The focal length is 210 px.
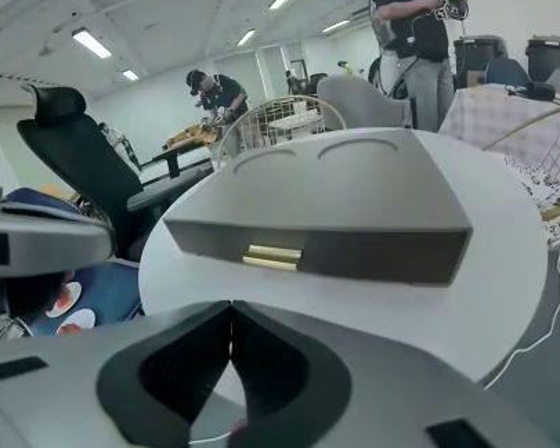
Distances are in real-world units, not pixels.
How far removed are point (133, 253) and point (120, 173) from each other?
0.415m

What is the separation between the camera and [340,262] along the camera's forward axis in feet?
0.455

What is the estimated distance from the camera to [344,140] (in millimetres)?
247

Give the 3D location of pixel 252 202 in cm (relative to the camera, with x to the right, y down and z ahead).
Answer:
(-2.3, -1.8, 17.3)

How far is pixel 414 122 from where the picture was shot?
3.045 feet

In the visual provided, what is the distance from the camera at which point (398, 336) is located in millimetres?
109

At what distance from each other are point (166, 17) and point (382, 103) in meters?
3.814

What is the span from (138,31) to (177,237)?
436.6cm

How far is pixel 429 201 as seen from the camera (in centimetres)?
12.2

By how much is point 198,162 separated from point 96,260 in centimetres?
148.3

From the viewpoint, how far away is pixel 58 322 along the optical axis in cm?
38.6

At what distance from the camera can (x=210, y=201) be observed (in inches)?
7.65

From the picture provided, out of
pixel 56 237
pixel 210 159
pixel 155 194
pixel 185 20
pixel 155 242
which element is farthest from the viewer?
pixel 185 20

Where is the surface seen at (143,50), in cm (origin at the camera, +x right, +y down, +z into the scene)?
(-269.7, -362.8, 285.7)

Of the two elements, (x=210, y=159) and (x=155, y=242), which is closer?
(x=155, y=242)

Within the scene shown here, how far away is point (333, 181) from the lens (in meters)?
0.169

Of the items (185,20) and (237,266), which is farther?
(185,20)

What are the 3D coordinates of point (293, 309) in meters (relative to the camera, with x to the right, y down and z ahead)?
(0.010, 0.057, 0.138)

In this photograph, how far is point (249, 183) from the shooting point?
21.0 cm

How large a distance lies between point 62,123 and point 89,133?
149 mm

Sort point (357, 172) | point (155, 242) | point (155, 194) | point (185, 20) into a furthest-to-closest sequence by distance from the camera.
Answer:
1. point (185, 20)
2. point (155, 194)
3. point (155, 242)
4. point (357, 172)

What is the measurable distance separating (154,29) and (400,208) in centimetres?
458.1

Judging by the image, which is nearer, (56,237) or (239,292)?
(56,237)
